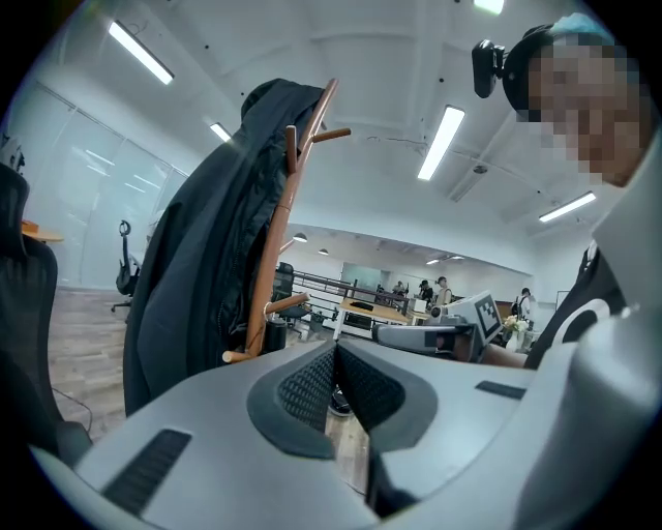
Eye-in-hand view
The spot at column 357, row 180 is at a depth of 3.22 m.
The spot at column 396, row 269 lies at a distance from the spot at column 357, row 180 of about 2.52 m.
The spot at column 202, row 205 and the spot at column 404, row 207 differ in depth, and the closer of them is the spot at column 202, row 205.
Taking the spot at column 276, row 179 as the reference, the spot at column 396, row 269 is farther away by 3.86 m.
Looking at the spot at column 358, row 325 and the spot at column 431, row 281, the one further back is the spot at column 431, row 281.
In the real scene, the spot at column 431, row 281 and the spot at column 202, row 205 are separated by 4.74 m, point to point.
